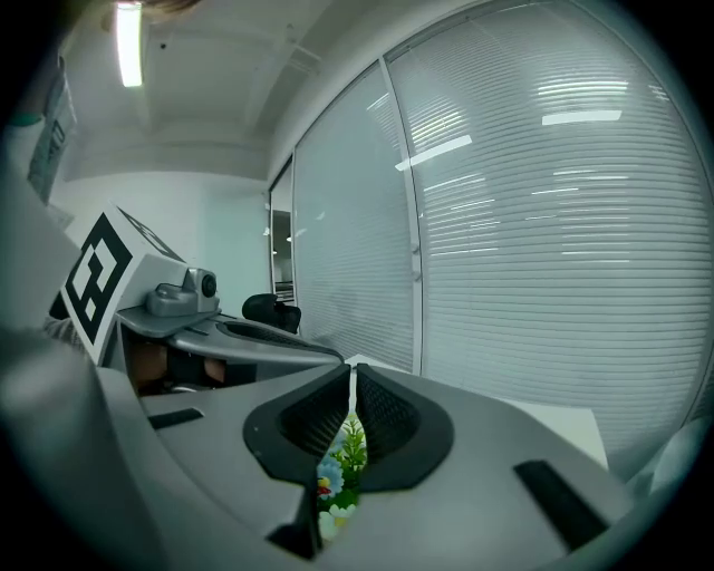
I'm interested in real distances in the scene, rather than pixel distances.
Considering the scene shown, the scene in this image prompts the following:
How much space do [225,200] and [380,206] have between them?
2.21m

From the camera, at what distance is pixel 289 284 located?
2.24 meters

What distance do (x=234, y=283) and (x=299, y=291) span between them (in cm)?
116.1

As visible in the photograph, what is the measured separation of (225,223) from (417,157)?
2.27m

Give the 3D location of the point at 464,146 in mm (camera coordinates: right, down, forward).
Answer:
(355, -453, 412)

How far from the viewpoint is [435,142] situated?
0.48 metres

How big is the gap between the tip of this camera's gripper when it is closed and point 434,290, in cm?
53.2

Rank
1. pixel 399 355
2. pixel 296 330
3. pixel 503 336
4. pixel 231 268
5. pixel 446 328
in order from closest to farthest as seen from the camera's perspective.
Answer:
pixel 503 336 < pixel 446 328 < pixel 399 355 < pixel 296 330 < pixel 231 268

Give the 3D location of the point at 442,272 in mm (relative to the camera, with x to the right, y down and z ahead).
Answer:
(286, -36, 535)

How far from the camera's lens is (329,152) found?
0.94 meters

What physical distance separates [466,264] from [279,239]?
2.29 m

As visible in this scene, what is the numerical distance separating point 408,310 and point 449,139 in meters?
0.65

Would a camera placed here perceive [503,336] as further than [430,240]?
No

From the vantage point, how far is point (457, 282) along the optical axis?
1.635ft

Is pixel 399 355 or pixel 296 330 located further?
pixel 296 330

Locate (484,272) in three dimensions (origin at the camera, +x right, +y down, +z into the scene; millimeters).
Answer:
(379, -32, 435)

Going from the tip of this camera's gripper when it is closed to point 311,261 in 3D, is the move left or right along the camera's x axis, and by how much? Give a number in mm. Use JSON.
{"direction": "left", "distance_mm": 314}

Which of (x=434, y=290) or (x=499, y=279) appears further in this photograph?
(x=434, y=290)

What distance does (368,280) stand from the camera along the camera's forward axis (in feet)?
2.56

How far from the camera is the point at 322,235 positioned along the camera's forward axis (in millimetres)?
1040

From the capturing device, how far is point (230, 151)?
1.69 meters

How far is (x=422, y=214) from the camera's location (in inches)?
22.15

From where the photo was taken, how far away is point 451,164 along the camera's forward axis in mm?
459

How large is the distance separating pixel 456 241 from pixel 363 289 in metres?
0.47

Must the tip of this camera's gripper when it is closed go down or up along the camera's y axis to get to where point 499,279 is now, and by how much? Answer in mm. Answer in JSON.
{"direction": "up", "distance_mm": 65}

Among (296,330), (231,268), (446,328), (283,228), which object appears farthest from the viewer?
(283,228)

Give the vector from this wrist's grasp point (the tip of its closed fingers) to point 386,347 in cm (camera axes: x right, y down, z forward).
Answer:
(13.8, 23.5, 62.2)
